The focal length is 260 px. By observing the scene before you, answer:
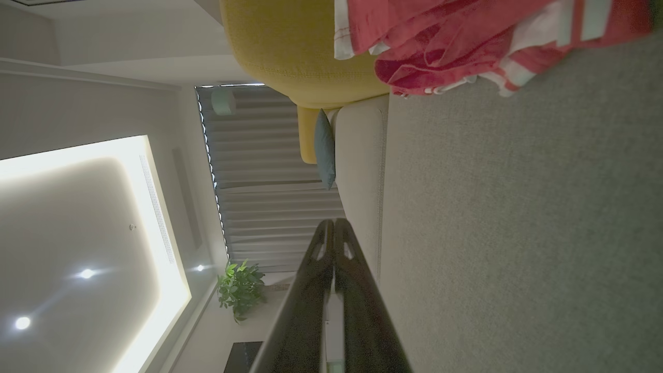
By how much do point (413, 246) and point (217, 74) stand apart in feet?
9.249

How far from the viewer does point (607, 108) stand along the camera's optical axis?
0.318ft

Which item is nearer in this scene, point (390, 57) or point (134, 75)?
point (390, 57)

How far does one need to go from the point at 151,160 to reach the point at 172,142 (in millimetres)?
666

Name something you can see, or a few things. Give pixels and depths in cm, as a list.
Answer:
- garment [466,41]: 13.4 cm

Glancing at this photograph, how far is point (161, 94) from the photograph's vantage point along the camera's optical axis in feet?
10.263

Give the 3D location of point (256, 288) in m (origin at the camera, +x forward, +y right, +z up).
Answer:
(3.708, -1.104, -1.180)

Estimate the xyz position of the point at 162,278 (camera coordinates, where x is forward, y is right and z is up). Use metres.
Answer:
(2.925, -1.965, -0.833)

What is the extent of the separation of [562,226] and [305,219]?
4127 mm

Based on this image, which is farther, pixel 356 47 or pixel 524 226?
pixel 356 47

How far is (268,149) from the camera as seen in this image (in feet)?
12.456

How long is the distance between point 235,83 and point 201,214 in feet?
6.660

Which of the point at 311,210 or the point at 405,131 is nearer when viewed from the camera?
the point at 405,131

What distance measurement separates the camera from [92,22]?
1.514m

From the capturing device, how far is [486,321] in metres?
0.175

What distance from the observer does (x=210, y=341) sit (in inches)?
123.27

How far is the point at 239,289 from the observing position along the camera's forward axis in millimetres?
3485

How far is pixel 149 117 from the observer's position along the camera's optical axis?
9.461 feet
